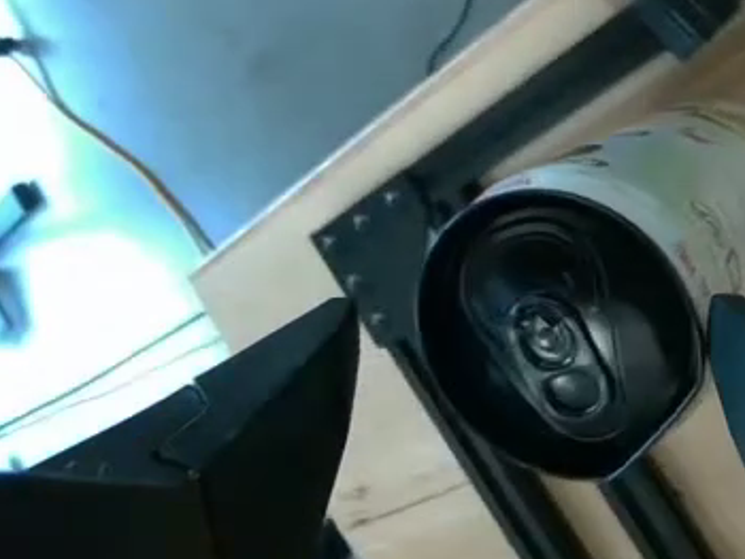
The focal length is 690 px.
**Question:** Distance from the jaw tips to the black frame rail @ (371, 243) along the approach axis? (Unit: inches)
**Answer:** 7.2

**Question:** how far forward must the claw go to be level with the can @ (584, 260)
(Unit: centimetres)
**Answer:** 0.9

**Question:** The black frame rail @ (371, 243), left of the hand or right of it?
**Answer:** left

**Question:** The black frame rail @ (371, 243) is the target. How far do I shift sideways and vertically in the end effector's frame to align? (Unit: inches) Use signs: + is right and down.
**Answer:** -2.2, 2.4

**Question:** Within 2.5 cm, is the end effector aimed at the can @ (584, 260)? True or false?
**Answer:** True

